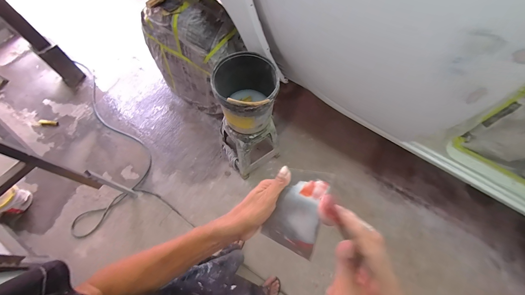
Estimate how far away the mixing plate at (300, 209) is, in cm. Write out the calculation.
Opposite edges: (326, 172), (301, 256)
Physical size ≈ 15.1 cm
Size in pixels = sqrt((326 - 301)^2 + (256 - 172)^2) = 88 px
Focal length ≈ 220 px
Distance from the camera = focal length * physical size / size in pixels = 220 * 15.1 / 88 = 37.8 cm
